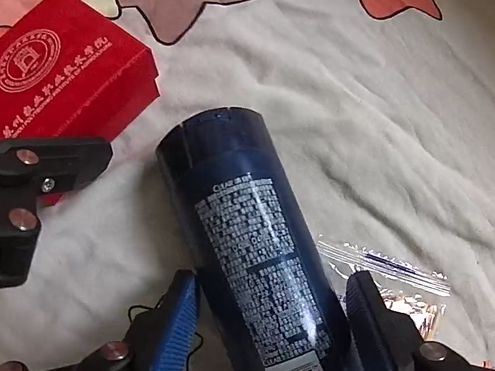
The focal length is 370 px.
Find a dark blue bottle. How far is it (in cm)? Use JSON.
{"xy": [282, 322], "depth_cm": 10.0}
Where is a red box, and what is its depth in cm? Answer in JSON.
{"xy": [65, 73], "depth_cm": 11.5}
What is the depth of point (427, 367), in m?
0.071
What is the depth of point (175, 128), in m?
0.126
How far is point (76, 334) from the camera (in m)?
0.121
